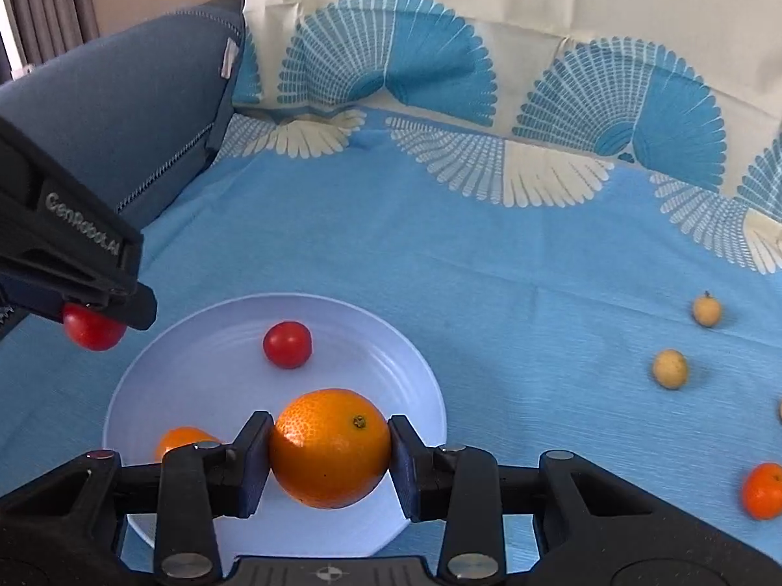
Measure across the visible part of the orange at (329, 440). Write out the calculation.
Actual size ≈ 3.1 cm
Endpoints: (329, 389), (329, 508)
Size in the image = 508 − 389 = 119 px
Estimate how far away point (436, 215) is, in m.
0.433
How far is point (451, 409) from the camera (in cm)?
29.4
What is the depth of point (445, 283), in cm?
37.2
